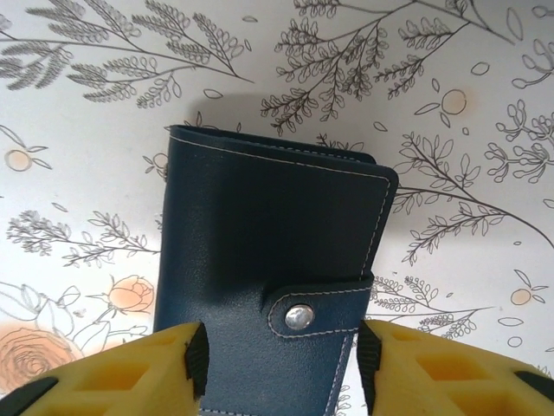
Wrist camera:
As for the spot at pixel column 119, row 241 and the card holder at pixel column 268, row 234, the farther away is the spot at pixel column 119, row 241.
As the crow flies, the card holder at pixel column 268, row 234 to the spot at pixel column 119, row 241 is 6.6 cm.
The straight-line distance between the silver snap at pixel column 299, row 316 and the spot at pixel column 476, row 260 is 8.2 cm.
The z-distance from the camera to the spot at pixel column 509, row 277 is 14.2 cm.
